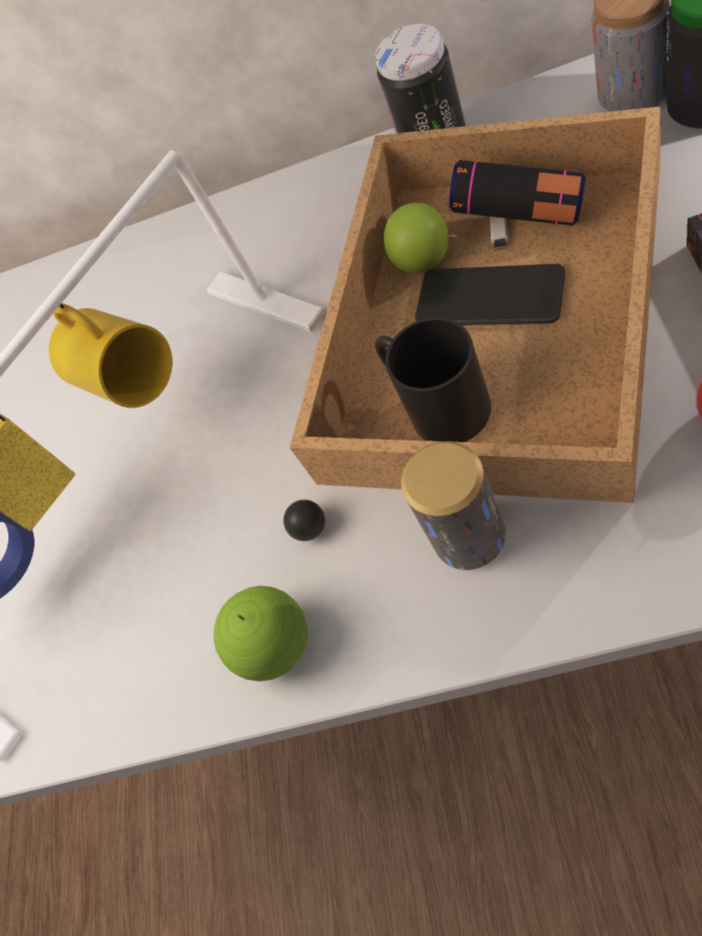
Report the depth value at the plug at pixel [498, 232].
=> around 36.1 in
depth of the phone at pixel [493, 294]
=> around 34.7 in
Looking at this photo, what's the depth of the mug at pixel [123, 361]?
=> around 34.6 in
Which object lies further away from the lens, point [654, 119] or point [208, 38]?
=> point [208, 38]
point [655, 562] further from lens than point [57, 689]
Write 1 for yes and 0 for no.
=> 0
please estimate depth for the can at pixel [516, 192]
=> around 34.2 in
